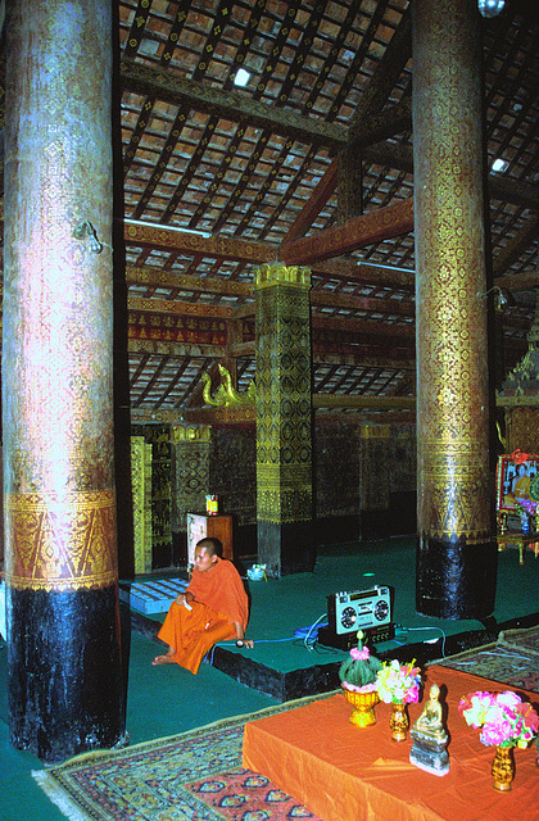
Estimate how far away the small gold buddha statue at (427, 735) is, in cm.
272.9
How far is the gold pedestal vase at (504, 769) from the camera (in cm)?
260.9
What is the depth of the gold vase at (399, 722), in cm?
302.5
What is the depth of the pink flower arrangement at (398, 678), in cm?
307.0
